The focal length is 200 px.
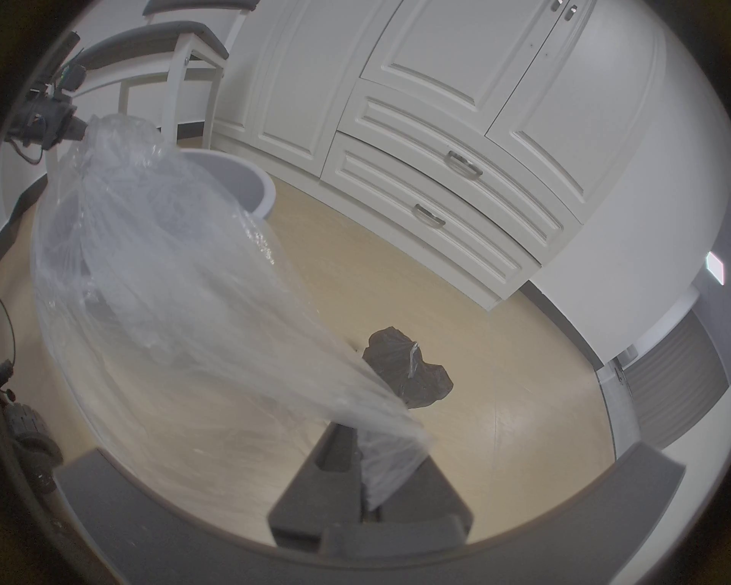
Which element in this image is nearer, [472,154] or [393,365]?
[393,365]

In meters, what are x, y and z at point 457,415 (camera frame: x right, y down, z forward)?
(0.190, 0.255, 0.348)

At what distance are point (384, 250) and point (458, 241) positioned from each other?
9.52 inches

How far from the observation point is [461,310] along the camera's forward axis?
24.04 inches

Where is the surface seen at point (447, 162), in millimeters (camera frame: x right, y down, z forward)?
(228, -365, 463)

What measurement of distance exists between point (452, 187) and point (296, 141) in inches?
22.27

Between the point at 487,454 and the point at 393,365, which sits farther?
the point at 487,454

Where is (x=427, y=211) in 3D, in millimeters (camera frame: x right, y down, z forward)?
(187, -247, 559)

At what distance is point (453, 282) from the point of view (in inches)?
26.61

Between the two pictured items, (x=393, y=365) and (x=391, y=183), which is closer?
(x=393, y=365)

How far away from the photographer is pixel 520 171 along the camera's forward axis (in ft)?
1.290

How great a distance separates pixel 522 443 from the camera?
34.7 centimetres

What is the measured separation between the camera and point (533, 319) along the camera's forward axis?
89.2 cm

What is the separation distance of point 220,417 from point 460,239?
0.708 metres

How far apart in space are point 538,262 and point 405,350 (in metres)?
0.609

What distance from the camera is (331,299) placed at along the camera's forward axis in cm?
42.0

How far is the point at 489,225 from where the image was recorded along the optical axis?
0.514 metres

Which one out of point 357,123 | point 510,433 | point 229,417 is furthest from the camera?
point 357,123

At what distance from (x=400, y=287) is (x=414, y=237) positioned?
0.210m

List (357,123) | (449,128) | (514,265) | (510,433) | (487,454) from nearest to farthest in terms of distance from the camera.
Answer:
(487,454) < (510,433) < (449,128) < (357,123) < (514,265)

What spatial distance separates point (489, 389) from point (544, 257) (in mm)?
435

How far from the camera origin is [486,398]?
16.00 inches

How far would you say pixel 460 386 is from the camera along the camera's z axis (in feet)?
1.319
